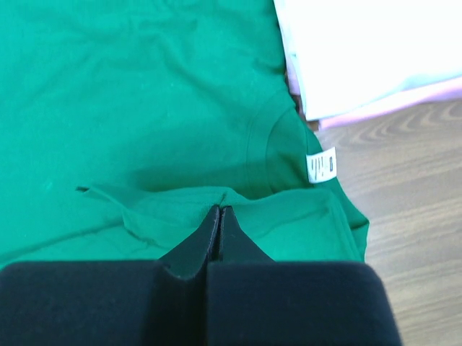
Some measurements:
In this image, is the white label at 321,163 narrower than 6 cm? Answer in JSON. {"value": true}
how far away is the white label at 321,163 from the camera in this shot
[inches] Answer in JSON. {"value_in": 10.7}
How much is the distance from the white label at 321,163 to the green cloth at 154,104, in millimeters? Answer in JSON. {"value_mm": 175}
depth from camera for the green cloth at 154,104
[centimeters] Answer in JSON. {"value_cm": 28.4}
